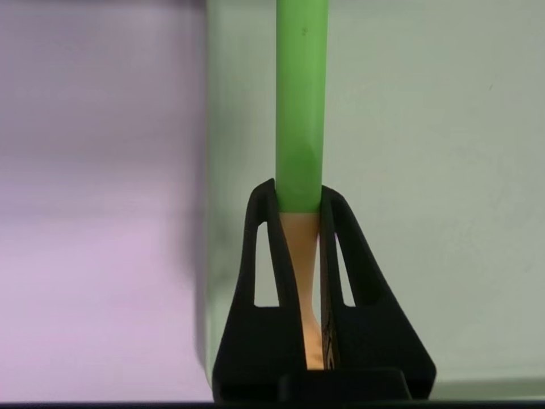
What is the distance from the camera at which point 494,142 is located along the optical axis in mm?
212

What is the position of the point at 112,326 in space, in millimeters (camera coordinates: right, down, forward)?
(-93, 71, 210)

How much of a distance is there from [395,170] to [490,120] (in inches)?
2.41

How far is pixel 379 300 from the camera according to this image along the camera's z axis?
8.4cm

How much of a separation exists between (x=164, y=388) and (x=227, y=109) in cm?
17.1

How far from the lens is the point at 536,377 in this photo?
0.838 feet

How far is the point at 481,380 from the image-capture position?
25.0 centimetres

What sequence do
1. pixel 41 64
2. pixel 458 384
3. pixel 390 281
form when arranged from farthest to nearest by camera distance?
pixel 458 384
pixel 390 281
pixel 41 64

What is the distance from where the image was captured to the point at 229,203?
0.657ft

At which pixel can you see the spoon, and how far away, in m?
(301, 113), 0.106 m

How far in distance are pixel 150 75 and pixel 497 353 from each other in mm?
277

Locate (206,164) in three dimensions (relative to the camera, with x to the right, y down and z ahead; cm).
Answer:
(-3.5, -2.1, 19.6)

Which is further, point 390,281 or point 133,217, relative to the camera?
point 390,281

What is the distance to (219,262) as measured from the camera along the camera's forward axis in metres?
0.207

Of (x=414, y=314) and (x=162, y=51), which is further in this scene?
(x=414, y=314)

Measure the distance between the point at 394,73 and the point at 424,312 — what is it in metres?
0.146

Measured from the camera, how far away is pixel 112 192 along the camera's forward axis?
193mm

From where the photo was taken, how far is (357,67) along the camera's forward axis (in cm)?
19.3
